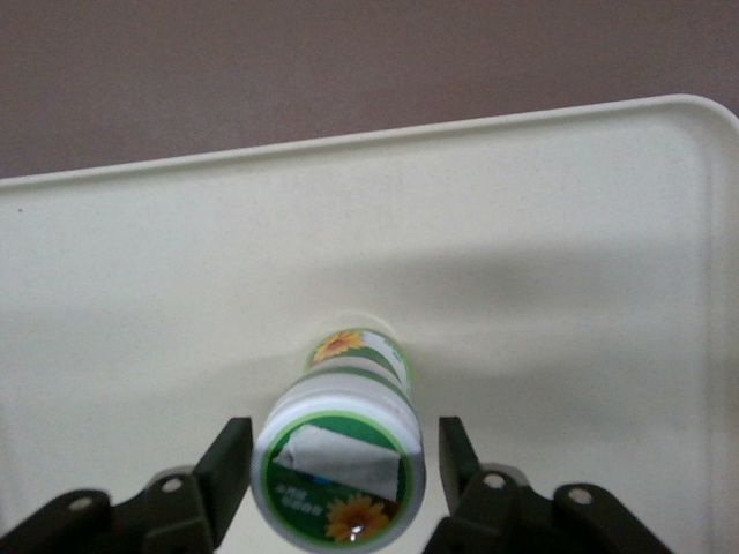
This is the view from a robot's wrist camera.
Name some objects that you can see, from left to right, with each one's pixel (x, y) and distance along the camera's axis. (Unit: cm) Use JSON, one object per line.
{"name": "white green plastic bottle", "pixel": [337, 462], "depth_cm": 13.2}
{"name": "white plastic tray", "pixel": [562, 284], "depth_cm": 20.6}

